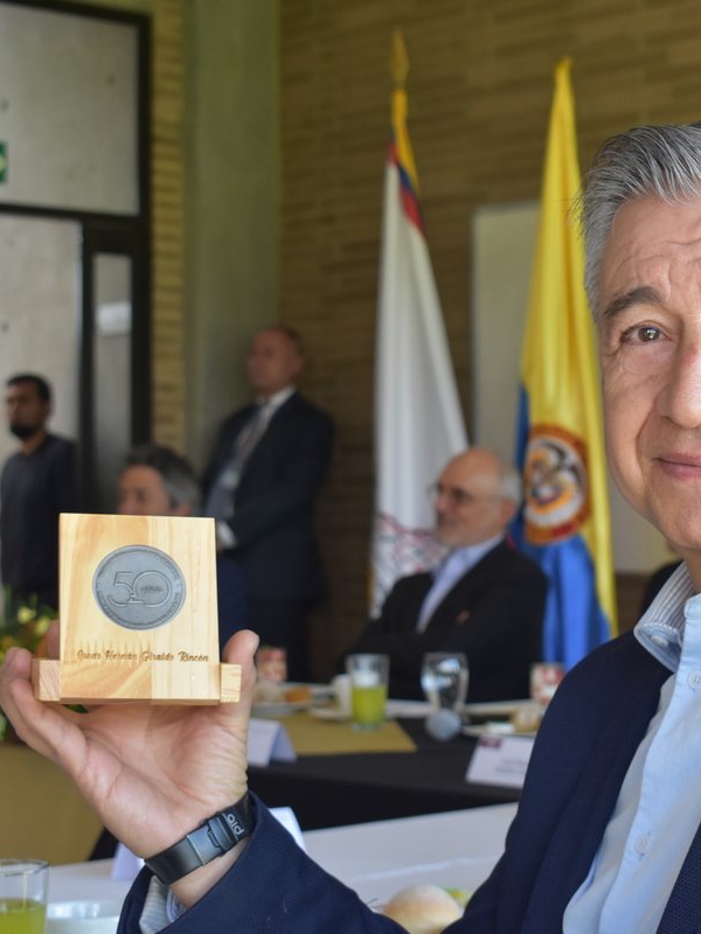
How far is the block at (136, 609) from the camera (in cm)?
122.9
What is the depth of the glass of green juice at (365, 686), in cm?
385.0
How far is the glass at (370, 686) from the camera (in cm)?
385.0
